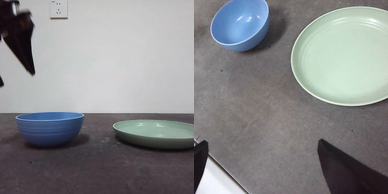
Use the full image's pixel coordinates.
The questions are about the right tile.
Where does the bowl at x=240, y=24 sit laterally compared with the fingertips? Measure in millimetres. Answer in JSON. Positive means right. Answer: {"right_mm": -54}
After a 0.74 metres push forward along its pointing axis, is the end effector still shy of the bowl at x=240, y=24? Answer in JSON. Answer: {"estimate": false}
